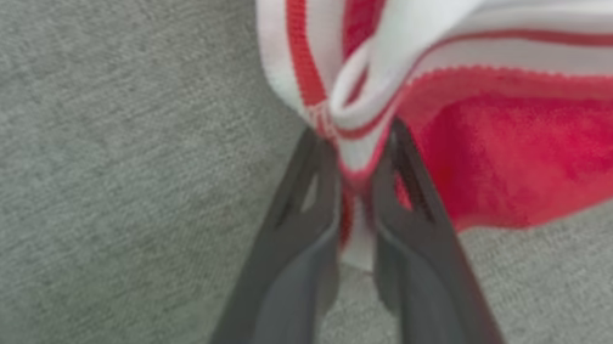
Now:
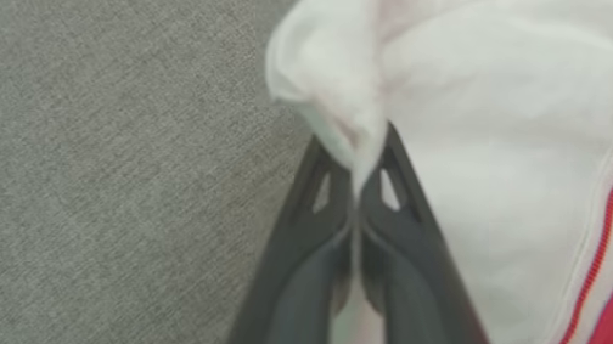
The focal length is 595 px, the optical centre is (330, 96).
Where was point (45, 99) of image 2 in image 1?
out of view
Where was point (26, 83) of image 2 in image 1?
out of view
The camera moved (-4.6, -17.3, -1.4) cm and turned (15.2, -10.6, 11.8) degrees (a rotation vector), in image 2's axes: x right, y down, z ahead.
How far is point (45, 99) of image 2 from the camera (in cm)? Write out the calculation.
Same point in image 1: out of view, so can't triangulate
Depth by eye ≈ 20.2 cm
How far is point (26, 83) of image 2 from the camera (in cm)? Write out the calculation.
Same point in image 1: out of view, so can't triangulate
Depth by eye ≈ 20.6 cm
